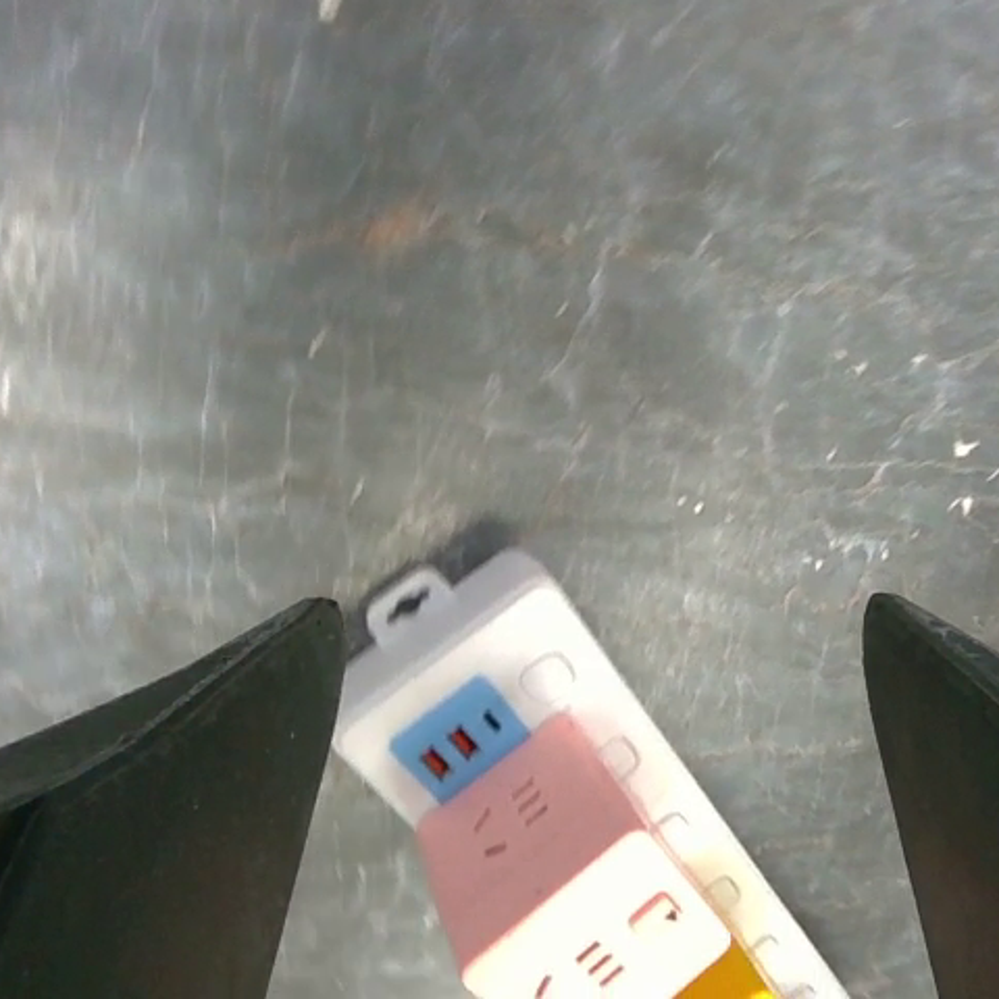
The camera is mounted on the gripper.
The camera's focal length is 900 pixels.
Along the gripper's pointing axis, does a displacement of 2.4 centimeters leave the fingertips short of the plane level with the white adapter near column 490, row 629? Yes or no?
yes
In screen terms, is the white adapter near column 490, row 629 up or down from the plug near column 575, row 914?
up
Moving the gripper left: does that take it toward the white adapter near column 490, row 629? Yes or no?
yes
